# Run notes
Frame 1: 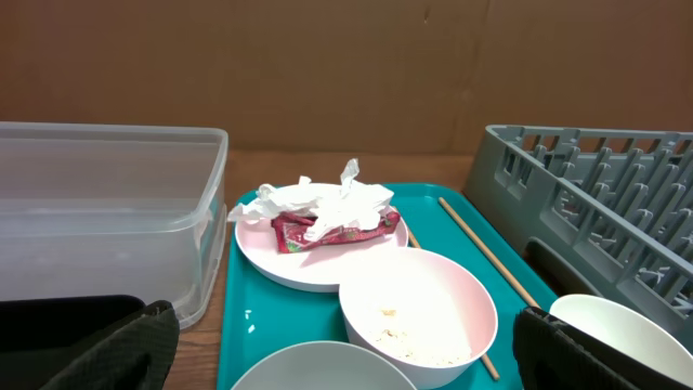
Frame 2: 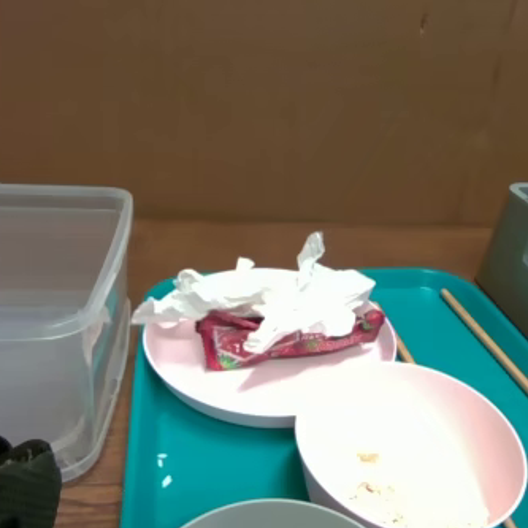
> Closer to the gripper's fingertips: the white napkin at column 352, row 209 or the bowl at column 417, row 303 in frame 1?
bowl
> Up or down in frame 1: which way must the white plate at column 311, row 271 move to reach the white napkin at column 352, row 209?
up
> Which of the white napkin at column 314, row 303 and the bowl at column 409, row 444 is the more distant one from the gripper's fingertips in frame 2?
white napkin
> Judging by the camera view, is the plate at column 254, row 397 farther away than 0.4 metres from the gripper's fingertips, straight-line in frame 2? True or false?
false
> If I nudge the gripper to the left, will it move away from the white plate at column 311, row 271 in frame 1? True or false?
false
